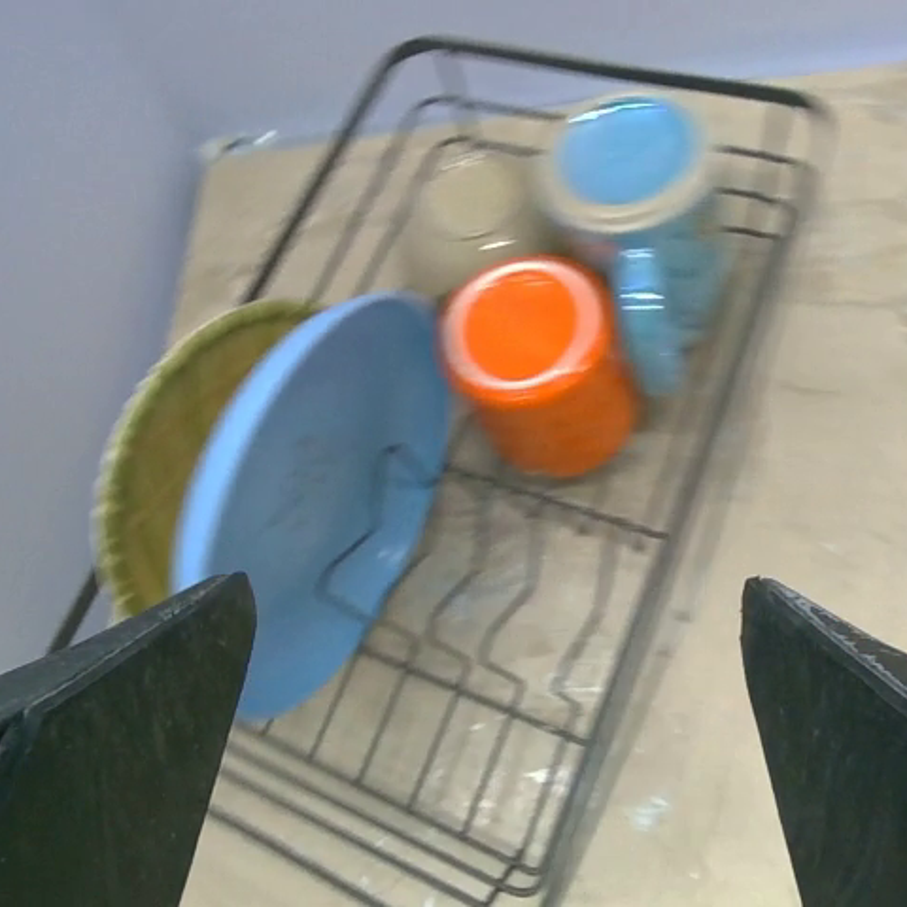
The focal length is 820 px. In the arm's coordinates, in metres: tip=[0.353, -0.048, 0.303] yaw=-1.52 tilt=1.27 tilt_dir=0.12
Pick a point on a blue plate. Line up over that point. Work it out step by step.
Blue plate: at (308, 496)
Spot straight below the gripper: (640, 743)
Error right in the picture ≈ -0.128 m
Error up in the picture ≈ 0.094 m
Picture right, in the arm's axes = (cos(yaw), sin(yaw)) = (cos(-1.52), sin(-1.52)) = (0.051, -0.999)
Picture up, in the arm's axes = (-sin(yaw), cos(yaw)) = (0.999, 0.051)
Move = error right × picture right + error up × picture up = -0.128 × (0.051, -0.999) + 0.094 × (0.999, 0.051) = (0.087, 0.133) m
Goal = tip + move = (0.353, -0.048) + (0.087, 0.133) = (0.440, 0.085) m
Distance to move = √(0.087² + 0.133²) = 0.159 m
Already lined up (within 0.02 m)? 0.159 ≥ 0.02, so no
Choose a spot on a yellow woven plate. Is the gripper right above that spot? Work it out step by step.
Yellow woven plate: at (186, 388)
Spot straight below the gripper: (640, 743)
Error right in the picture ≈ -0.173 m
Error up in the picture ≈ 0.132 m
Picture right, in the arm's axes = (cos(yaw), sin(yaw)) = (cos(-1.52), sin(-1.52)) = (0.051, -0.999)
Picture up, in the arm's axes = (-sin(yaw), cos(yaw)) = (0.999, 0.051)
Move = error right × picture right + error up × picture up = -0.173 × (0.051, -0.999) + 0.132 × (0.999, 0.051) = (0.123, 0.180) m
Goal = tip + move = (0.353, -0.048) + (0.123, 0.180) = (0.476, 0.132) m
Distance to move = √(0.123² + 0.180²) = 0.218 m
Lined up (within 0.02 m)? 0.218 ≥ 0.02, so no
